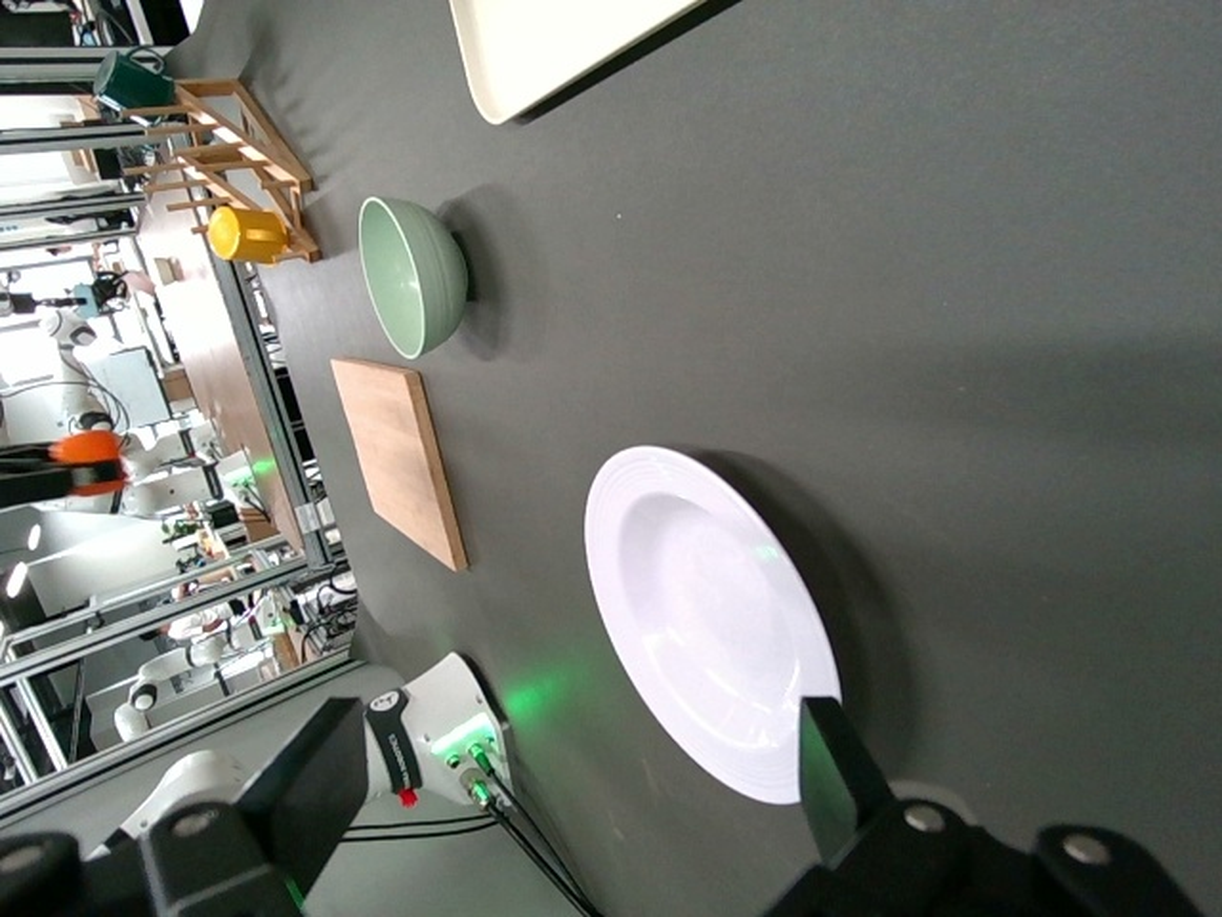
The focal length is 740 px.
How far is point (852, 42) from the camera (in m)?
0.278
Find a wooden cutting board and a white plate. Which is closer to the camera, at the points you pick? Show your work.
Wooden cutting board: pixel (384, 400), depth ~ 88.1 cm
White plate: pixel (711, 616), depth ~ 45.7 cm
Depths: 45.7 < 88.1
Answer: white plate
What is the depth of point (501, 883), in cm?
89.8
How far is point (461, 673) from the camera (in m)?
0.979
